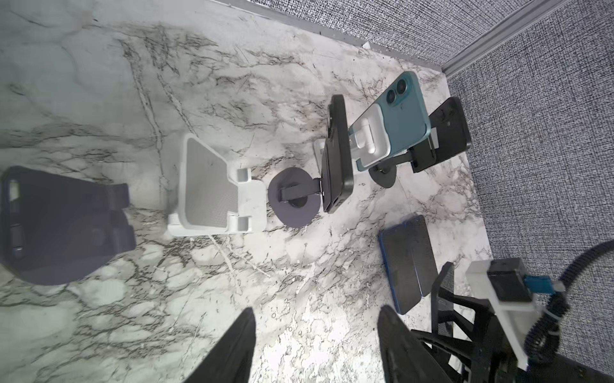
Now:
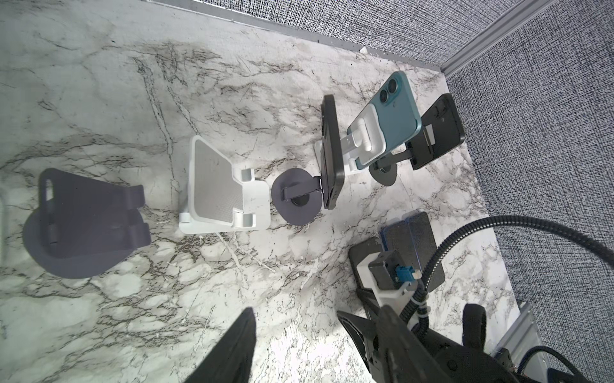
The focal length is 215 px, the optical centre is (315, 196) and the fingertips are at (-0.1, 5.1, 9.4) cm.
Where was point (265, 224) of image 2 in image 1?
[260, 226]
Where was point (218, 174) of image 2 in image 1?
[212, 175]
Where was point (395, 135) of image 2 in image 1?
[401, 138]
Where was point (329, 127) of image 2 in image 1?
[337, 131]
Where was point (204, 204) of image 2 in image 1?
[196, 209]
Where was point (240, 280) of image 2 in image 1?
[233, 285]
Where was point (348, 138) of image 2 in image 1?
[350, 138]
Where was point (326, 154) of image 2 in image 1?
[331, 158]
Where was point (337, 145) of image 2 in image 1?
[346, 152]
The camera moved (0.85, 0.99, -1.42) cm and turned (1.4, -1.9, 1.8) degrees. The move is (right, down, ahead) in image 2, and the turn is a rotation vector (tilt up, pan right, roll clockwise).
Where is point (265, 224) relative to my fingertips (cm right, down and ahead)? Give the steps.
Match in image 1: (260, 226)
Lens distortion: small
With the camera's turn undone = (260, 226) rotated by (-1.4, 1.9, -1.8) degrees = (268, 233)
Shift in y = 233 - 224 = 9 px, too small to triangulate
Depth: about 29.8 cm
Right of the camera: about -7.0 cm
Down from the camera: about 3.6 cm
From the fingertips = (right, down, depth) - fingertips = (-7.0, 3.6, 29.8) - (-0.1, 5.1, 9.4) = (-6.9, -1.5, 20.4) cm
Would closing now pinch that exact spot? no
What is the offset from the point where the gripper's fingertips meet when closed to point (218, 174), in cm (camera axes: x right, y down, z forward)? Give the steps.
Match in image 1: (212, 175)
Lens distortion: small
With the camera's turn undone = (212, 175) rotated by (-1.4, 1.9, -1.8) degrees = (220, 184)
Shift in y = 184 - 174 = 10 px
Pixels from centre = 184 - 196 = -12 px
Depth = (focal length * move down - pixels from centre * move ahead) / shift = (215 * 0.99 - (-12) * (-1.42)) / 10 = (212.85 - 17.04) / 10 = 195.81 / 10 = 19.6 cm
Right of the camera = (x - centre x) * depth / focal length = (218 - 315) * 19.6 / 215 = -8.8 cm
Down from the camera = (y - centre y) * depth / focal length = (174 - 196) * 19.6 / 215 = -2.0 cm
From the fingertips = (right, down, depth) - fingertips = (-8.8, -2.0, 19.6) - (-0.1, 5.1, 9.4) = (-8.7, -7.1, 10.2) cm
Would closing now pinch that exact spot? no
